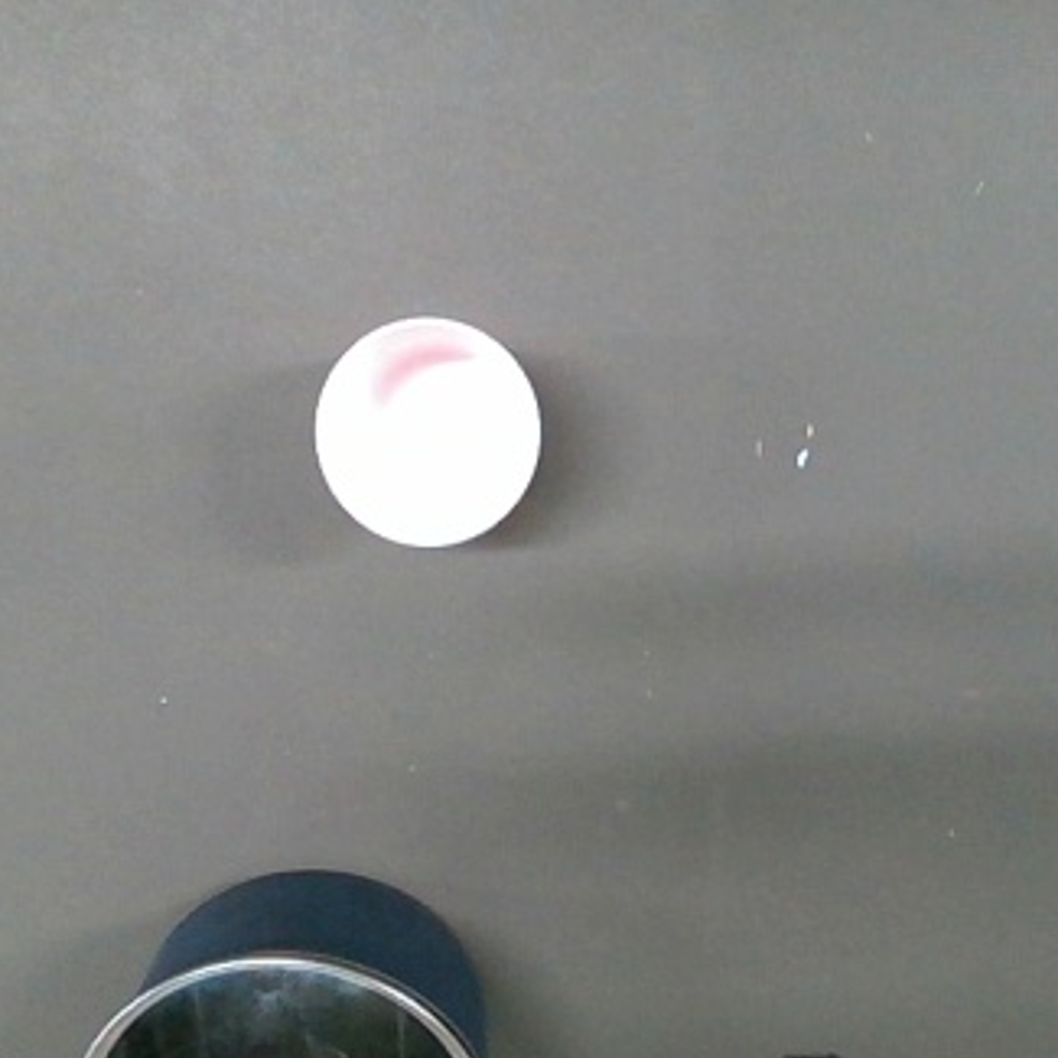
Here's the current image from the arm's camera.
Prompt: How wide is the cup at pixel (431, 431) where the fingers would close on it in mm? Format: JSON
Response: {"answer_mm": 78}

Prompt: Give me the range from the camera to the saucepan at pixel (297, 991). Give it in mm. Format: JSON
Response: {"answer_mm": 514}

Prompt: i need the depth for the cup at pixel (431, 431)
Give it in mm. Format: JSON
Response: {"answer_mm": 455}

